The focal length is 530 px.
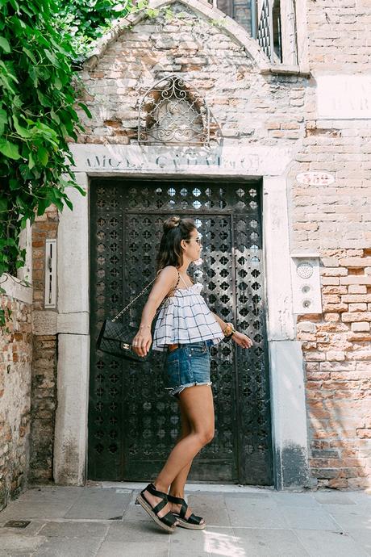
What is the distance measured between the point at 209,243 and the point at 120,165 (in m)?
1.06

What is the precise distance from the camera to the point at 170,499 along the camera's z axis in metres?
3.29

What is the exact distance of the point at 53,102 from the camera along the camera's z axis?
3383 mm

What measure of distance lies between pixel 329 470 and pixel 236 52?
149 inches

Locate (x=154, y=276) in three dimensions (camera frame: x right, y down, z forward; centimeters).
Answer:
(-28, -2, 481)

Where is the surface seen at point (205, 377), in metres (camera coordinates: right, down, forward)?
(0.12, 0.61, 3.25)

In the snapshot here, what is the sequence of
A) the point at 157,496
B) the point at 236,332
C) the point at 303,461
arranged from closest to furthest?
1. the point at 157,496
2. the point at 236,332
3. the point at 303,461

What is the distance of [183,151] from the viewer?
4758 millimetres

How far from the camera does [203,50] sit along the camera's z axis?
487cm

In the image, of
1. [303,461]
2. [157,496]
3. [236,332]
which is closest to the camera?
[157,496]

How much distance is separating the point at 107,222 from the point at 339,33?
277 cm

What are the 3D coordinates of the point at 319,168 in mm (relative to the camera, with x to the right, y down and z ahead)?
(1214, -995, 4777)

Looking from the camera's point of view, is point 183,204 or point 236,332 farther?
point 183,204

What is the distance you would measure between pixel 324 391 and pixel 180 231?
6.65ft

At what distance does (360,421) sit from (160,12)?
4055 millimetres

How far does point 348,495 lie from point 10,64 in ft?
12.9

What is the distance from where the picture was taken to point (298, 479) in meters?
4.35

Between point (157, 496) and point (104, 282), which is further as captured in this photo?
point (104, 282)

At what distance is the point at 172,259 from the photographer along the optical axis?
11.4 ft

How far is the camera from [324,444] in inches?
174

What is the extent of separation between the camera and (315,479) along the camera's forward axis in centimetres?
438

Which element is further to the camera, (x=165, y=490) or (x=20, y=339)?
(x=20, y=339)

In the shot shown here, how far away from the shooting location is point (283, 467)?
14.3ft
